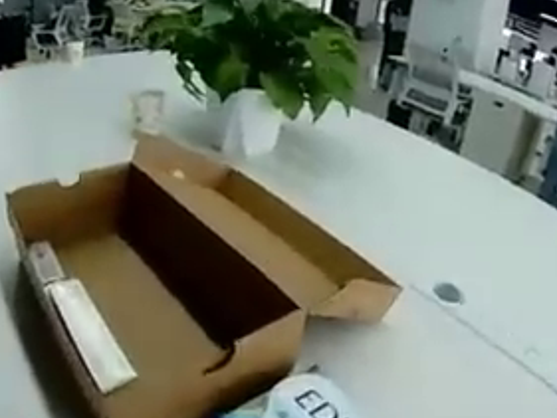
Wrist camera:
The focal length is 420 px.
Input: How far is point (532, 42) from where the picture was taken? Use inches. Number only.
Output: 199.8
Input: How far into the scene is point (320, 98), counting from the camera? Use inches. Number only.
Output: 28.6
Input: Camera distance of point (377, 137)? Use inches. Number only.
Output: 39.9
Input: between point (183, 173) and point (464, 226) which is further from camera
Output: point (464, 226)
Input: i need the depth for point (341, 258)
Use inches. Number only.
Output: 18.0
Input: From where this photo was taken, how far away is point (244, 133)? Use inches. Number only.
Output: 29.0
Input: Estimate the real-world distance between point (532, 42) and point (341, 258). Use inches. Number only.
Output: 255.6
